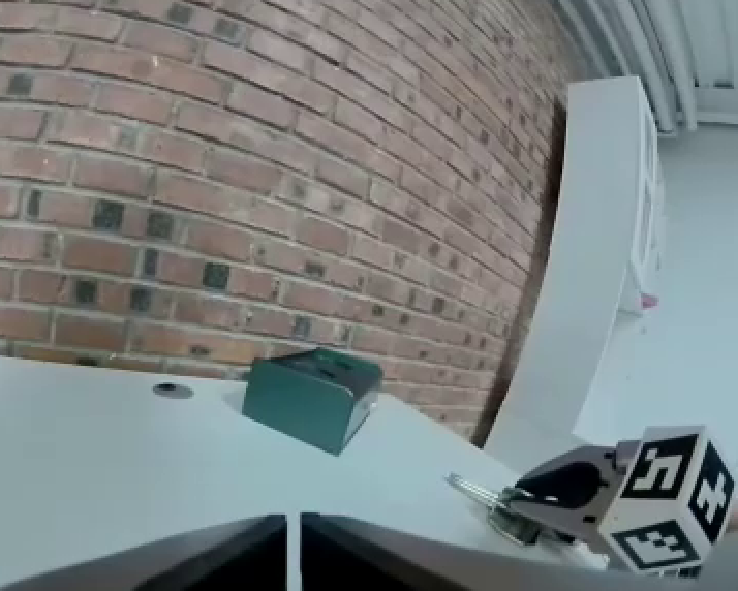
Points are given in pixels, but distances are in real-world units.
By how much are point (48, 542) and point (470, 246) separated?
0.934 m

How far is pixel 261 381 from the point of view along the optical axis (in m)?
0.359

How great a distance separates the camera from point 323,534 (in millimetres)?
75

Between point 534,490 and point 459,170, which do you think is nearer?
point 534,490

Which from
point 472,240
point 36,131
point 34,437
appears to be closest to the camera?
point 34,437

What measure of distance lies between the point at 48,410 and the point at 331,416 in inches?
12.67

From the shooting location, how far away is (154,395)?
1.074 feet

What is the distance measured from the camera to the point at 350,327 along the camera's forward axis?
0.646 m

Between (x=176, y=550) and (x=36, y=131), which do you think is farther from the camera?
(x=36, y=131)

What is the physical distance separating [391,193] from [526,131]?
64.5 centimetres

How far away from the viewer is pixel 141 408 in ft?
0.940

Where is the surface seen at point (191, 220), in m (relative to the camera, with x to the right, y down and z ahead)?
(-0.262, -0.127, 0.432)

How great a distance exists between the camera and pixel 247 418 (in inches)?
14.02

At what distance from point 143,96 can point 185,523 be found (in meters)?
0.550

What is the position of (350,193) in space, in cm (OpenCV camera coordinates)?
(-3.1, -19.5, 60.6)

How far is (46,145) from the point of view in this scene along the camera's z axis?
285 mm

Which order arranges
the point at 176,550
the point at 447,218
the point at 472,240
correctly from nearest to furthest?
the point at 176,550
the point at 447,218
the point at 472,240

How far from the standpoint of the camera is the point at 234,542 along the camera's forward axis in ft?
0.201

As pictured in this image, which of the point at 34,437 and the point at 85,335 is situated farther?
the point at 85,335

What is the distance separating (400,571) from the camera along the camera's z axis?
0.055m

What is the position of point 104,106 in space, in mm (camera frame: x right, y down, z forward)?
(-349, -299, 330)

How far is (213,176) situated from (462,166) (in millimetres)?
595

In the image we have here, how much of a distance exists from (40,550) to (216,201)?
0.483 meters
